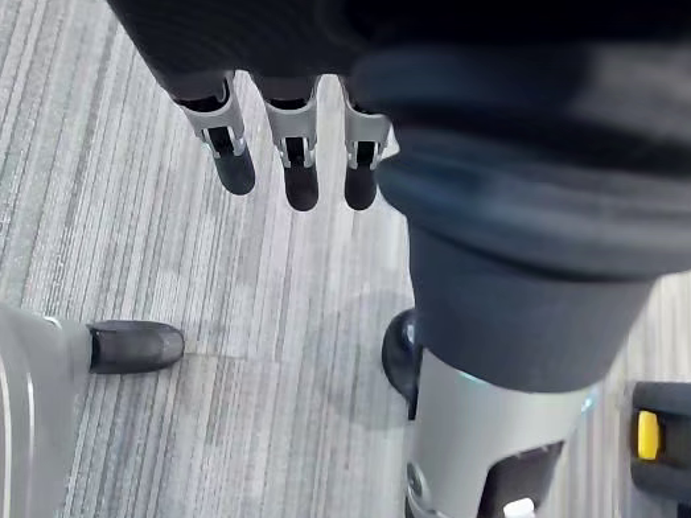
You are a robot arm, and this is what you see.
### How far does the camera sit from pixel (406, 282)? Give it in centimeters.
74.5

### Find the distance between pixel (106, 445) and the camera. Give it in centimeters.
52.1

### Tell me the distance from the viewpoint to pixel (330, 305). Give it in centimeters.
67.1

### Who is nearer to the camera, pixel (437, 217) or pixel (288, 329)?
pixel (437, 217)

### Need the closer of pixel (383, 323) and pixel (311, 173) to the camera.
pixel (311, 173)

### Estimate the true distance between pixel (406, 282) and pixel (437, 217). Give it in centimeters.
68.8

### Calculate the distance from pixel (383, 323) to pixel (330, 305). Give it in centimeters.
10.7

